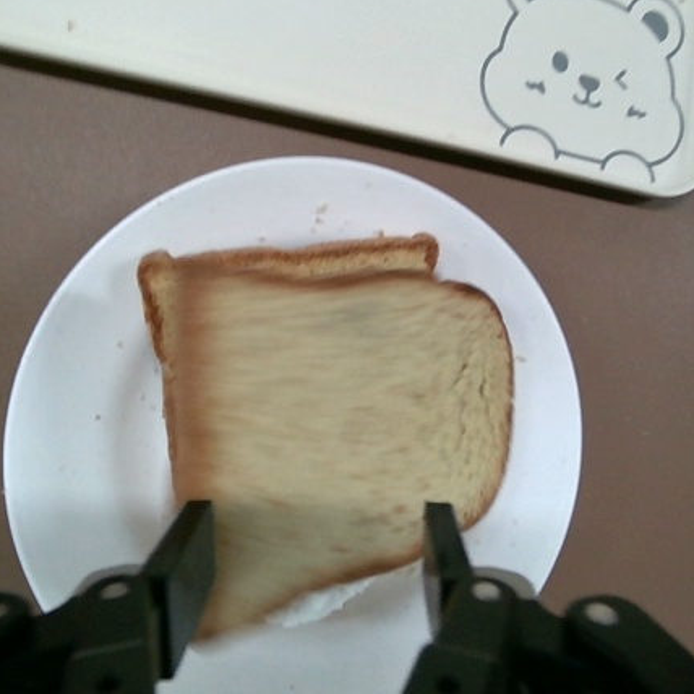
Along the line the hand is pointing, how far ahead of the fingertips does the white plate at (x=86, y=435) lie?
7.4 centimeters along the approach axis.

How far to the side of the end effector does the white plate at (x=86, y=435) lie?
About 9.3 centimeters to the left, I think.

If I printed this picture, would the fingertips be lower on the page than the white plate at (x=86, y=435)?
Yes.

